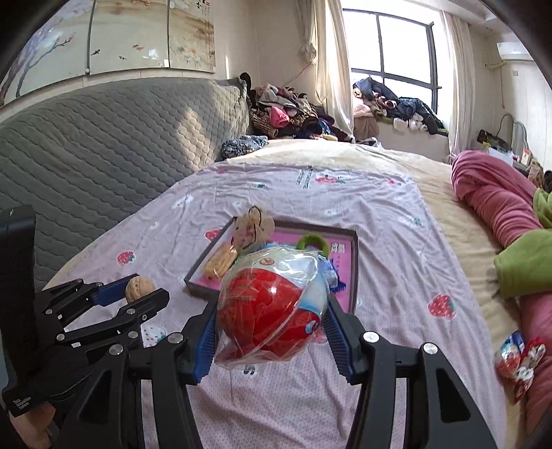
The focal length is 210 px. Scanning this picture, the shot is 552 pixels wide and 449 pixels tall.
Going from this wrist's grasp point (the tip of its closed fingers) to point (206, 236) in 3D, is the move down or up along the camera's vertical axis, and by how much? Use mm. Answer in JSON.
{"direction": "up", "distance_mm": 51}

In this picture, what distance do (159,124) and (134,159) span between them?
23.1 centimetres

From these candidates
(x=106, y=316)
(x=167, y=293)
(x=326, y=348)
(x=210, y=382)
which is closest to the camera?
(x=167, y=293)

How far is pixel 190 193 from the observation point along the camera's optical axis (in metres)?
0.720

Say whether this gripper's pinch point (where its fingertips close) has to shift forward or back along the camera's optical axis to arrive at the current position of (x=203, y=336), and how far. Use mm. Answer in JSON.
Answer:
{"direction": "back", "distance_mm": 53}

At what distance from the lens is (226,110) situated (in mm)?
1256

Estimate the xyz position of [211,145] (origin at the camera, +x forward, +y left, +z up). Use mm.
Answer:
(1148, 379, 579)

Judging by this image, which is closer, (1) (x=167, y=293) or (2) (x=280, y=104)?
(1) (x=167, y=293)

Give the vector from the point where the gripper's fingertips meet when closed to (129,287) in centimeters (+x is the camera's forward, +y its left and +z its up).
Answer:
(2.6, 13.1, -0.5)

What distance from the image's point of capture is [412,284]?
0.339 meters

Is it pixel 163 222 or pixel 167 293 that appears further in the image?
pixel 163 222

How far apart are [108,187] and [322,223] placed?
748 mm

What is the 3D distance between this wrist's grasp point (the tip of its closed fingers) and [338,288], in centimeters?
25.1

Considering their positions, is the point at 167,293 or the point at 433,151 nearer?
the point at 167,293

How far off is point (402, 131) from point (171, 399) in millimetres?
2969

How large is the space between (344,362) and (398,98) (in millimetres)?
3269

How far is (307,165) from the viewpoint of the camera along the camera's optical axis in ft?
2.865

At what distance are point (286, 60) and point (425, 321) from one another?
2.864 meters

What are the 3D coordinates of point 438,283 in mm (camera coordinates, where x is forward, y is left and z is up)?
(328, -333, -85)

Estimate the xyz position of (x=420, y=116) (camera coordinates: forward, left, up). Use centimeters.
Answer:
(184.4, -184.0, 158.1)

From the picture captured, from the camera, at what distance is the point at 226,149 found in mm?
1229

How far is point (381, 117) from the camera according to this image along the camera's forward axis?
2057 mm

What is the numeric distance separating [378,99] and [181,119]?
243.1cm

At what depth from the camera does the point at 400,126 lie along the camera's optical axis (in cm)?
201.6

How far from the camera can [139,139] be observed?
685 mm

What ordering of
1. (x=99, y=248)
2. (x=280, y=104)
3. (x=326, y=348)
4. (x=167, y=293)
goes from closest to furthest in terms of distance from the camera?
(x=167, y=293) < (x=326, y=348) < (x=99, y=248) < (x=280, y=104)

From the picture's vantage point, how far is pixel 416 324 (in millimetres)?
269
